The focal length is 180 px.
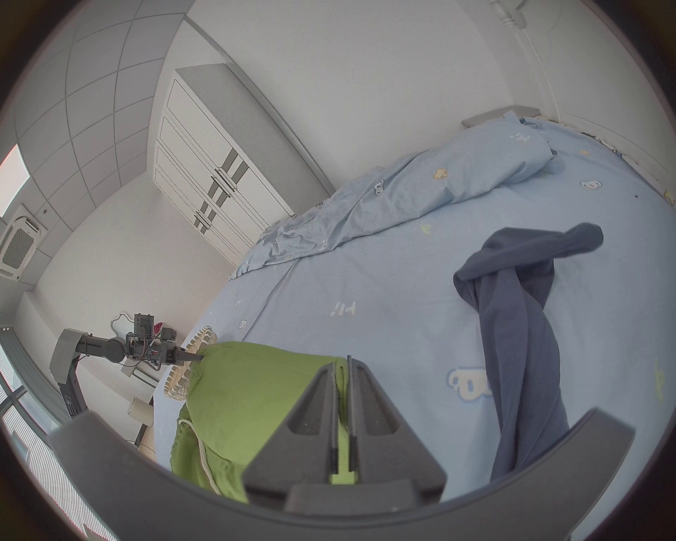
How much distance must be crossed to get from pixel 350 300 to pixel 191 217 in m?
2.425

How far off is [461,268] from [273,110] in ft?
5.708

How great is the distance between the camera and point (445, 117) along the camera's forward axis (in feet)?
2.725

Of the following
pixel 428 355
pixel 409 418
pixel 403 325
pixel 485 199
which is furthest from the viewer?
pixel 485 199

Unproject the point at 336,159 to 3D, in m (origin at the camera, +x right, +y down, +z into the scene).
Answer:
(-0.004, -0.907, 1.349)

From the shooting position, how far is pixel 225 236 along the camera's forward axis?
1809 mm

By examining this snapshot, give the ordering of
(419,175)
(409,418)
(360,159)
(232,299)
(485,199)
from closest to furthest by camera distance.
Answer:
(409,418)
(485,199)
(419,175)
(232,299)
(360,159)

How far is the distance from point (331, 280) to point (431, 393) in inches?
11.90

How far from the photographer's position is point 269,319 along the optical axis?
1.494ft

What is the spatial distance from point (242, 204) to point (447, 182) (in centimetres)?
149.3

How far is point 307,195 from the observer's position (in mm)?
1386

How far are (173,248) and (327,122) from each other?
2.440m

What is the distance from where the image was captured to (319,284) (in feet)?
1.418

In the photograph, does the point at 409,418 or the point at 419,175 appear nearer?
the point at 409,418

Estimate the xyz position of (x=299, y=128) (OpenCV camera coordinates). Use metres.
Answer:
(-0.309, -1.153, 1.229)

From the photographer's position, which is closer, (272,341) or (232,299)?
(272,341)

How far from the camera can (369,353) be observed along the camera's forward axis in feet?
0.756

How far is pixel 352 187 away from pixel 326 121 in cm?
93.8

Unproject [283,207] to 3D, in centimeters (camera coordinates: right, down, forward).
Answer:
(-39.2, -46.0, 125.4)

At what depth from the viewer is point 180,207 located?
1.724 m

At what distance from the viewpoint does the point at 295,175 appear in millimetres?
1317

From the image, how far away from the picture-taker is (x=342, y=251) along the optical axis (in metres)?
0.485

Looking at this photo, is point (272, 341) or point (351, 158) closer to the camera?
point (272, 341)
